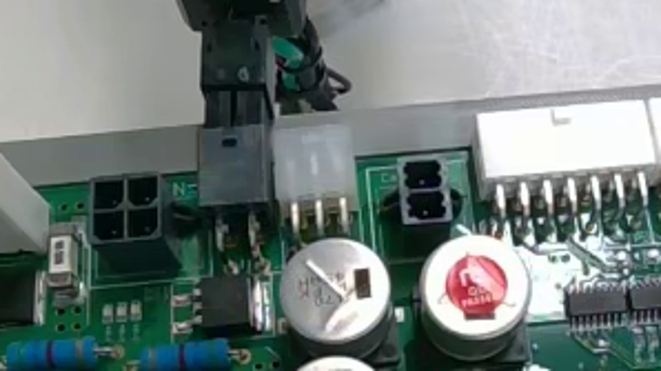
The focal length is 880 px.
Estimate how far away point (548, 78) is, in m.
0.35
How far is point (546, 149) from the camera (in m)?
0.15
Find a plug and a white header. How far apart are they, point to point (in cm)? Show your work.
Plug: pixel (231, 165), depth ~ 14.8 cm
White header: pixel (318, 165), depth ~ 15.2 cm
Offset across the image ~ 1.4 cm
Depth offset = 15.2 - 14.8 = 0.4 cm
Total distance = sqrt(offset across the image**2 + depth offset**2) = sqrt(1.4**2 + 0.4**2) = 1.5 cm
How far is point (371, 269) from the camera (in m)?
0.14
